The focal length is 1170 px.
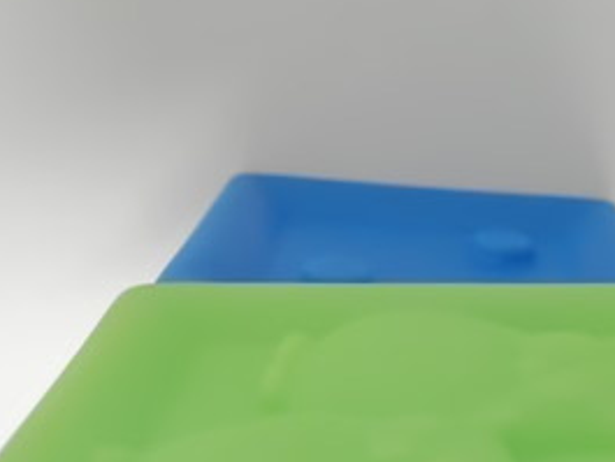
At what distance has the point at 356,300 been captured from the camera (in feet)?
0.328

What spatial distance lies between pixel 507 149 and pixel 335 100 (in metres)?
0.024

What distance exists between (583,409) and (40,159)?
105mm

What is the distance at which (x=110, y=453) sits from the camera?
0.077 meters

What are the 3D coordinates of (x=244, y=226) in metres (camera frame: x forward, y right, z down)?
(0.140, -0.007, -0.001)

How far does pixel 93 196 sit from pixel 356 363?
88 mm

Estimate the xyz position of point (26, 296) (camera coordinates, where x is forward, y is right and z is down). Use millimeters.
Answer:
(173, -40, 9)

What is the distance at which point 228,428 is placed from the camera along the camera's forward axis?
0.080 metres

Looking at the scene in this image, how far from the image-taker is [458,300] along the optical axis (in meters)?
0.099

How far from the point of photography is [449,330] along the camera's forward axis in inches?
3.67

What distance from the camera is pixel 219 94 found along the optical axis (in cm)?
16.3

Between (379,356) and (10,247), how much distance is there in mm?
95

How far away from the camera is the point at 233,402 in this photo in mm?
84

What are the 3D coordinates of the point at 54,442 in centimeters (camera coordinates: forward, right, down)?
(7.9, -1.7, 1.4)

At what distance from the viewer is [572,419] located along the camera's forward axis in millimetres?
80

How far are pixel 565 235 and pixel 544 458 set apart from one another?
0.074 meters

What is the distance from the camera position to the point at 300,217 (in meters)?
0.150
